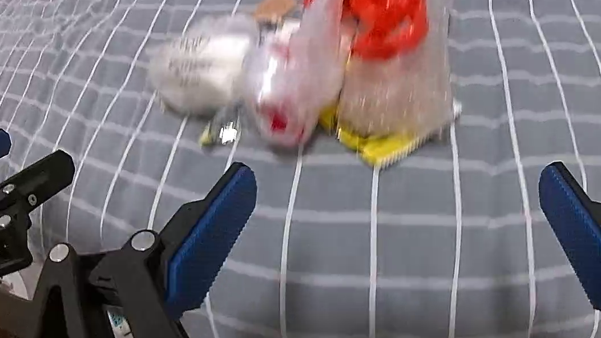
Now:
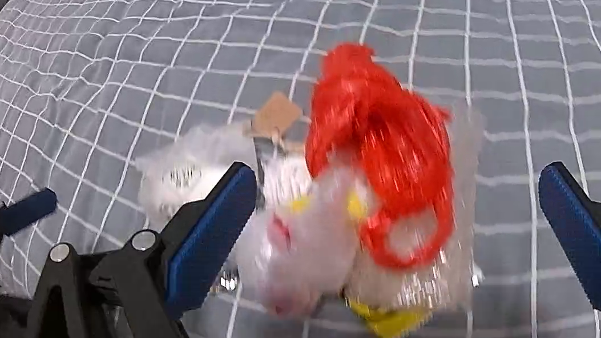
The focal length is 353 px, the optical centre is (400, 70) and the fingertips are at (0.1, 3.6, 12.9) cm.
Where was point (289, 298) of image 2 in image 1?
[286, 104]
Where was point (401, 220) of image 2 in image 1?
[384, 35]
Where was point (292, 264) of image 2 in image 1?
[291, 74]
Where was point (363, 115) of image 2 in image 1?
out of view
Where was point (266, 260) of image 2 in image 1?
[267, 76]
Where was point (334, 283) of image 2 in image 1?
[327, 92]
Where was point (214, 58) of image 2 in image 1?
out of view
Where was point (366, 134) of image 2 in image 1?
out of view
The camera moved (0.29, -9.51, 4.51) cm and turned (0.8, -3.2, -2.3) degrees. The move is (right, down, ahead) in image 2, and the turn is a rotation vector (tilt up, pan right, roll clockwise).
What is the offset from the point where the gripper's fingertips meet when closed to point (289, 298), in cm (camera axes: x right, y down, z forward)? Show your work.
In image 1: (286, 104)
Lens distortion: too large to triangulate
Estimated depth ≈ 14.3 cm
Right of the camera ≈ -5.6 cm
Down from the camera ≈ 11.5 cm
From the fingertips = (right, down, depth) − fingertips = (-5.6, 11.5, 14.3) − (0.1, 3.6, 12.9) = (-5.7, 7.9, 1.4) cm
Between the fingers? no
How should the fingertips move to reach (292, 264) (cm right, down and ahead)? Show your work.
In image 1: (291, 74)
Lens distortion: too large to triangulate
Estimated depth ≈ 14.7 cm
Right of the camera ≈ -5.3 cm
Down from the camera ≈ 9.4 cm
From the fingertips = (right, down, depth) − fingertips = (-5.3, 9.4, 14.7) − (0.1, 3.6, 12.9) = (-5.4, 5.8, 1.8) cm
Between the fingers? no
